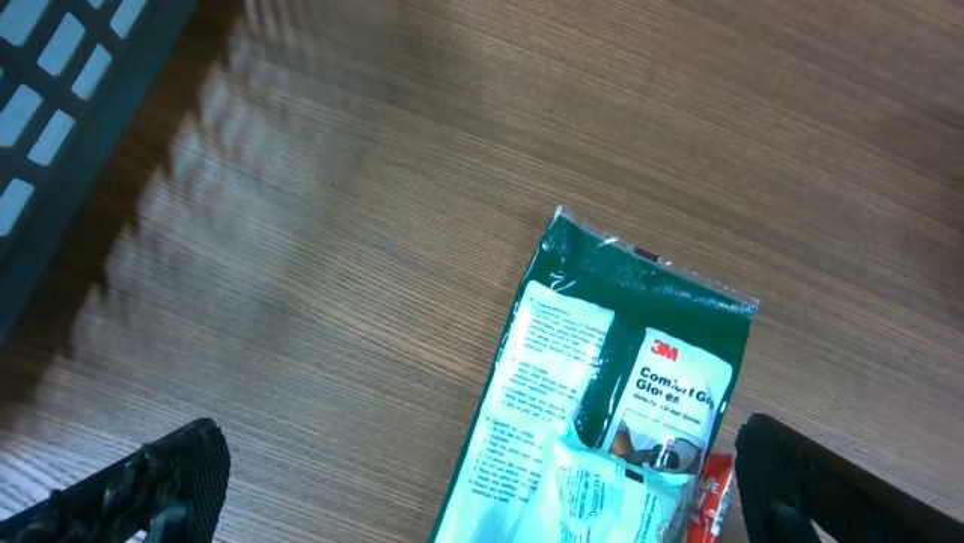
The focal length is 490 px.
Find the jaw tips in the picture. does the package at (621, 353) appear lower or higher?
higher
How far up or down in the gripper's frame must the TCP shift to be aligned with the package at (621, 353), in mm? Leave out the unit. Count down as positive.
86
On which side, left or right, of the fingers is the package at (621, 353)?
right
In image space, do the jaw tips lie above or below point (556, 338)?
below
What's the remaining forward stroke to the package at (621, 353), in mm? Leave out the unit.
152
